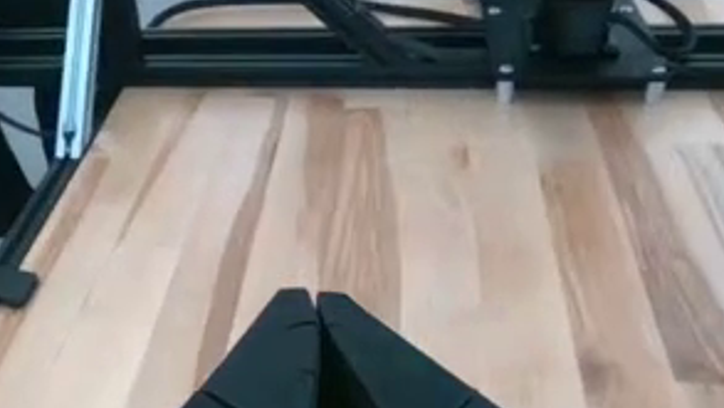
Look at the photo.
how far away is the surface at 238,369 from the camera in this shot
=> It's about 8 cm away.
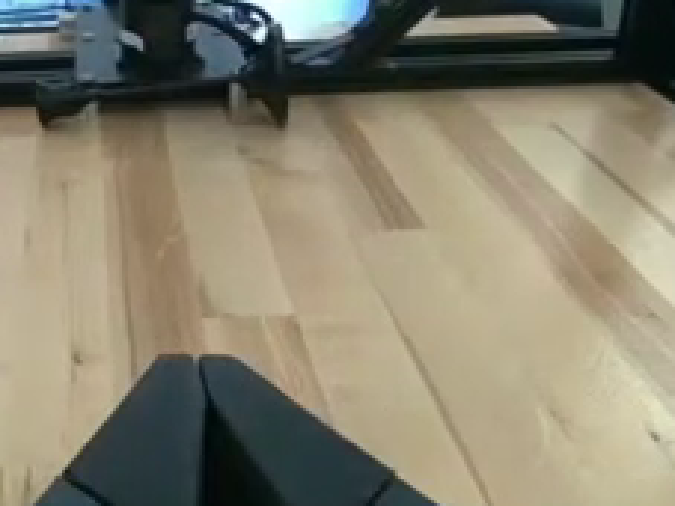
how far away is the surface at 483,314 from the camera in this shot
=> It's about 48 cm away.
